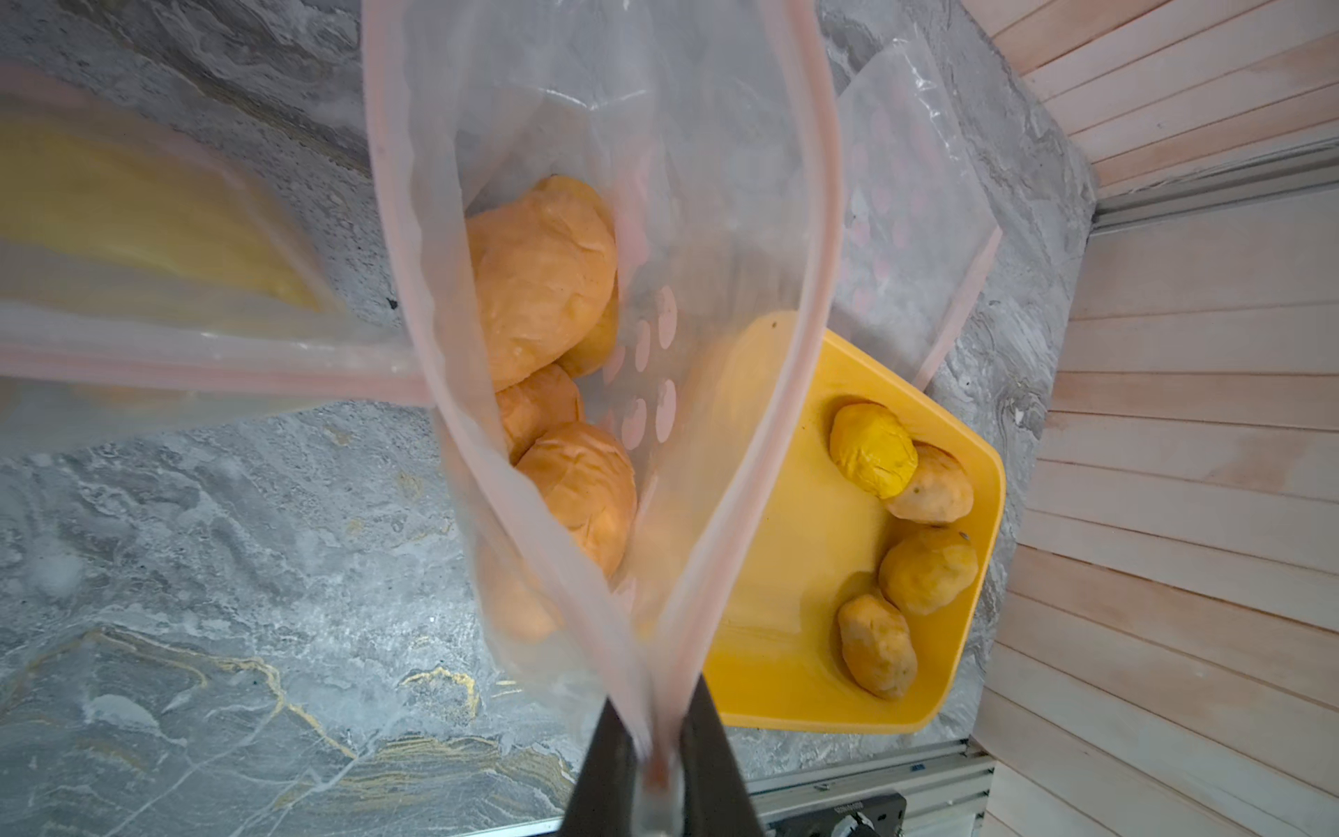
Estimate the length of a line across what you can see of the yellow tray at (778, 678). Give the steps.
Real size ≈ 25.3 cm
Opposite edges: (807, 730), (929, 399)
Size in pixels = √((929 - 807)² + (730 - 399)²) = 353 px
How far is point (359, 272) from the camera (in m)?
0.24
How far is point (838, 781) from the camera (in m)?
0.48
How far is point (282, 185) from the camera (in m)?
0.22
